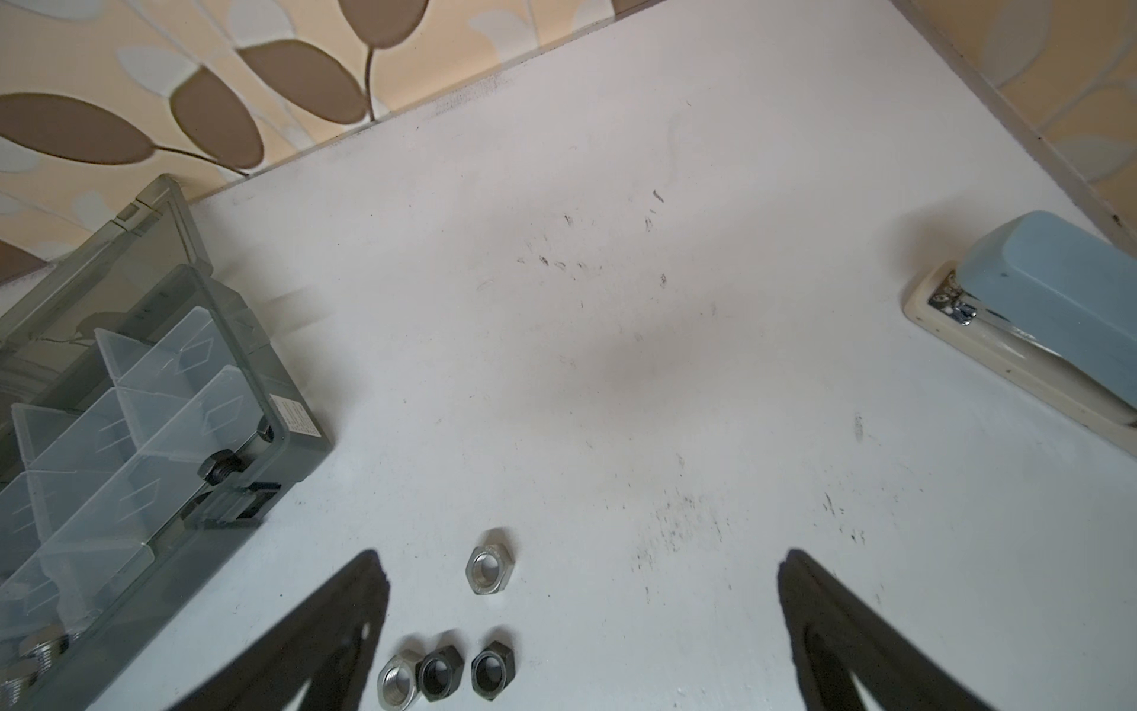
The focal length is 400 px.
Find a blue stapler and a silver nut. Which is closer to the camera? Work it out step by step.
Blue stapler: pixel (1045, 296), depth ≈ 17.3 cm
Silver nut: pixel (488, 562), depth ≈ 24.3 cm
Compare the depths: 17.3 < 24.3
Answer: blue stapler
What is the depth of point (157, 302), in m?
0.33
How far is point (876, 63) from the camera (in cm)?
30.3
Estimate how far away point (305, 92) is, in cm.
39.7
